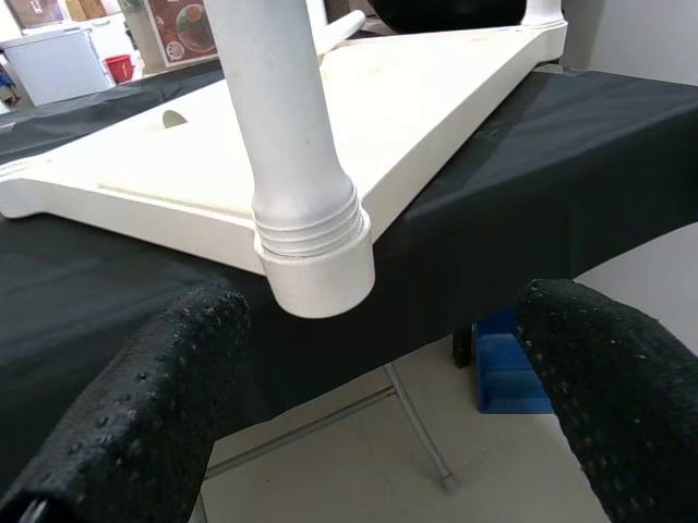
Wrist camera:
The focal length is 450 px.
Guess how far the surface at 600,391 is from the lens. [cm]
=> 7.1 cm.
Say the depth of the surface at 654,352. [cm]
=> 6.8 cm.
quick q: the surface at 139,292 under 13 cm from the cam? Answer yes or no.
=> No.
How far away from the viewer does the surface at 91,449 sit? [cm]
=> 5.6 cm.
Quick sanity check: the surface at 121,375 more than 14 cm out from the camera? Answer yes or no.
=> No.
